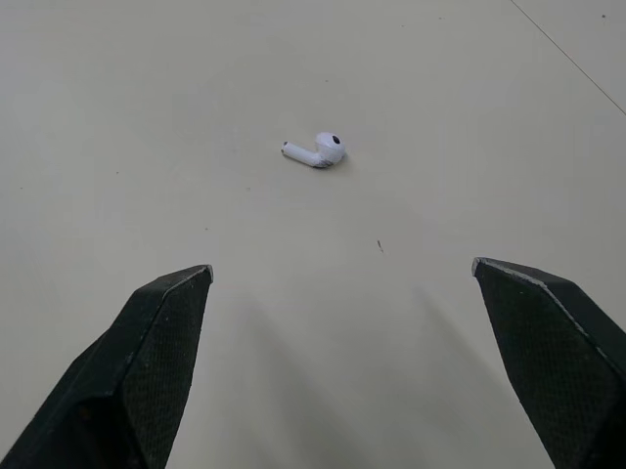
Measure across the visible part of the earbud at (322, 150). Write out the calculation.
Actual size ≈ 2.5 cm
Edges: (292, 158), (344, 145)
Size in the image = sqrt((344 - 292)^2 + (158 - 145)^2) = 54 px
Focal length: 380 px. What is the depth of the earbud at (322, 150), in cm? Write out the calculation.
Distance = focal length * actual size / size in the image = 380 * 2.5 / 54 = 17.6 cm
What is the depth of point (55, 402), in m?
0.056
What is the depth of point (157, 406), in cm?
6.6
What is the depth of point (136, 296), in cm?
7.4
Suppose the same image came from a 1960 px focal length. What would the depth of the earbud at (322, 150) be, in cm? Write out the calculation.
Distance = focal length * actual size / size in the image = 1960 * 2.5 / 54 = 90.7 cm
